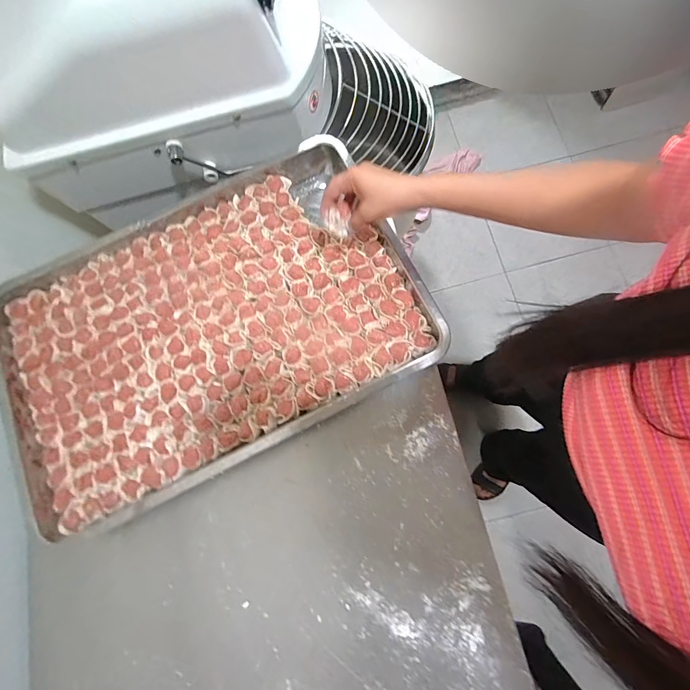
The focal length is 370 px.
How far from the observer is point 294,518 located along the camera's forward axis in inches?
20.12

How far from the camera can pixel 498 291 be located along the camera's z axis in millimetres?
1309

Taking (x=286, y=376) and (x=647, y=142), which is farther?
(x=647, y=142)

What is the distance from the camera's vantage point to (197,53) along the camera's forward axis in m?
0.51

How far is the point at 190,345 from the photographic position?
0.55m

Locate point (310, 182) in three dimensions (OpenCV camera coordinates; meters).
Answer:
(-0.054, -0.269, 0.602)

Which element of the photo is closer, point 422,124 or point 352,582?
point 352,582

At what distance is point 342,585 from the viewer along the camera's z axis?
0.48 meters

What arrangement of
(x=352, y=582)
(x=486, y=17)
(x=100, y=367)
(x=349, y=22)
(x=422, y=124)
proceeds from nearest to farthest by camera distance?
(x=352, y=582) → (x=100, y=367) → (x=422, y=124) → (x=486, y=17) → (x=349, y=22)

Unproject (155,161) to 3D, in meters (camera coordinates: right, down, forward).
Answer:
(-0.310, -0.307, 0.627)

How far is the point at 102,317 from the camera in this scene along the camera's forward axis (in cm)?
56.8

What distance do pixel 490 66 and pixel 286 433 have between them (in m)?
1.65

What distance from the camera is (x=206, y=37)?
488 mm

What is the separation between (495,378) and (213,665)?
1.02 meters

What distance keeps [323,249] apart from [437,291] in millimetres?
897

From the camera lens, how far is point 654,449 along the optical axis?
0.19 m

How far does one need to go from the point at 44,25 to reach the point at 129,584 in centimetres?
73.9

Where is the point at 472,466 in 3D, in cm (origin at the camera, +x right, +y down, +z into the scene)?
(41.4, 38.4, 117.0)

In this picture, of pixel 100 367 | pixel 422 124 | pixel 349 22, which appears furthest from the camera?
pixel 349 22

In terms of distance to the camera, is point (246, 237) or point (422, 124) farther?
point (422, 124)

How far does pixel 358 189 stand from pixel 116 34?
0.39 m

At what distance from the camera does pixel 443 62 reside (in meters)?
1.43

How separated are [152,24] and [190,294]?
34.7 cm
